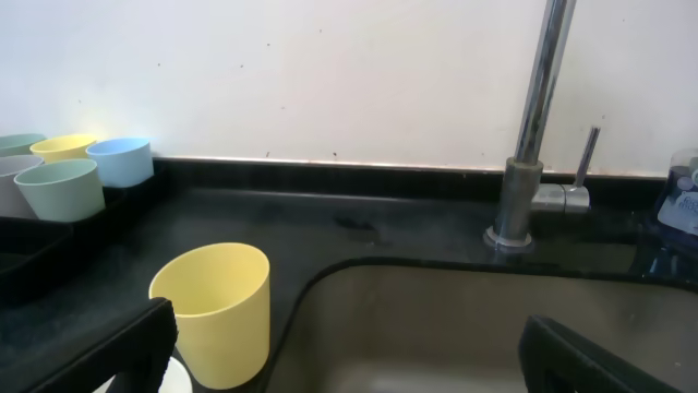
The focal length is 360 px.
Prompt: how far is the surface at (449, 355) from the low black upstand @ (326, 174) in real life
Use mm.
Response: Approximately 282mm.

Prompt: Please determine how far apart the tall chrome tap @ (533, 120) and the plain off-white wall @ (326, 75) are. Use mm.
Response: Approximately 251mm.

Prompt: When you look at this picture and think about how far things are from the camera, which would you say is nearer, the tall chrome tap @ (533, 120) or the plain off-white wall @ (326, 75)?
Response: The tall chrome tap.

